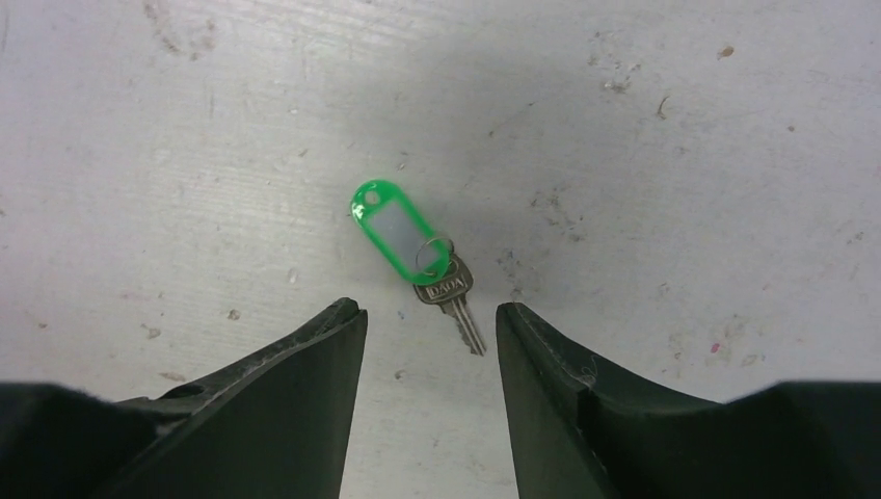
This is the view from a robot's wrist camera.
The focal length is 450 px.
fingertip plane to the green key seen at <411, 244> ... 0.038m
